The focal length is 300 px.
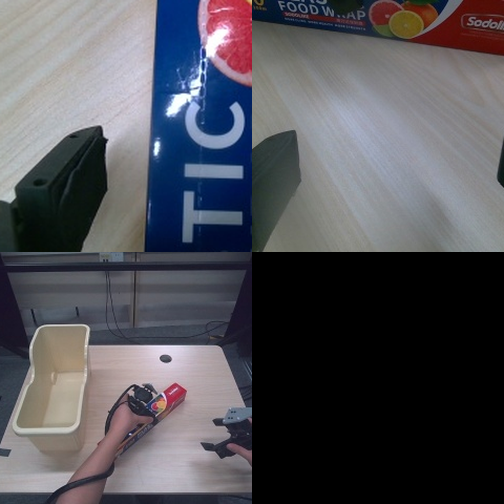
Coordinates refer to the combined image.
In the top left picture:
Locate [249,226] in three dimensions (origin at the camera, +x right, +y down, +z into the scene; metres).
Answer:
(0.027, 0.022, 0.063)

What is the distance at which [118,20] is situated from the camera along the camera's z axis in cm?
12.8

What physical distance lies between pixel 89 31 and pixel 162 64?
0.065m

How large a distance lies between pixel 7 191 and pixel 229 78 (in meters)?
0.093

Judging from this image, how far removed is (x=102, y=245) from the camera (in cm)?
11.8

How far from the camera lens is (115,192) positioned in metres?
0.120

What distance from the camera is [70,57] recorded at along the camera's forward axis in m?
0.127

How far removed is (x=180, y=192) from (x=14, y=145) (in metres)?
0.079

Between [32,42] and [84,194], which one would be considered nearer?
[84,194]

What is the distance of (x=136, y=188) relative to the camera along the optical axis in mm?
120

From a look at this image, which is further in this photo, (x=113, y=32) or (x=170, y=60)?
(x=113, y=32)

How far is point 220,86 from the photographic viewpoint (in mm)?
69

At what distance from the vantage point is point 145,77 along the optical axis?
0.409ft

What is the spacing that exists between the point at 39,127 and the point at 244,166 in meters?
0.084

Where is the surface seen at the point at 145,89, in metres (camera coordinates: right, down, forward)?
(0.008, -0.015, 0.124)

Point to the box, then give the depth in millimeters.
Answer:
[247, 131], 66 millimeters

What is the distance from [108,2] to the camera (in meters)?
0.129
